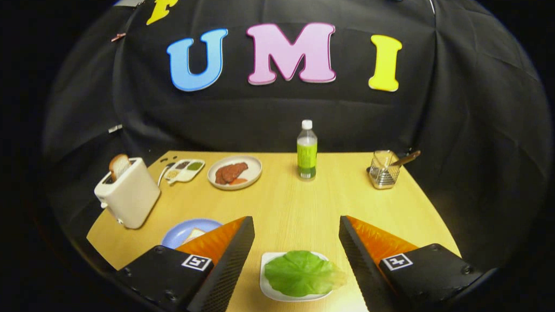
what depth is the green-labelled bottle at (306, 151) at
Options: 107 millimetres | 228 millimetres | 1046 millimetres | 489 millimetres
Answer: 489 millimetres
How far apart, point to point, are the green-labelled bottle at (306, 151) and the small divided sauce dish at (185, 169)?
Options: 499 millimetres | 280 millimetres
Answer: 499 millimetres
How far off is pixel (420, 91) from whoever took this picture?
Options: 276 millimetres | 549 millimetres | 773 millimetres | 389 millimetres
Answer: 549 millimetres
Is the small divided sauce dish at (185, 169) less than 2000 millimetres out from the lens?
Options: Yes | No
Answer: Yes
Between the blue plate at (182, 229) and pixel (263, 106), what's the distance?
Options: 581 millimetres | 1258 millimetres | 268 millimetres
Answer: 581 millimetres
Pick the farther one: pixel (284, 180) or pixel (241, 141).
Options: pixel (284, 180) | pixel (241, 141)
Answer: pixel (241, 141)
